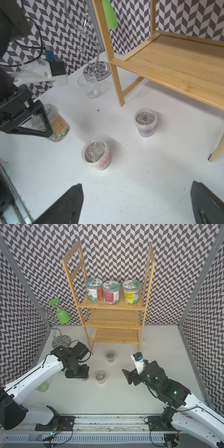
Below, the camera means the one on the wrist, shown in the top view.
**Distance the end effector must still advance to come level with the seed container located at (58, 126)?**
0.204m

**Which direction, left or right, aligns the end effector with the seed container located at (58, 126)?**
left

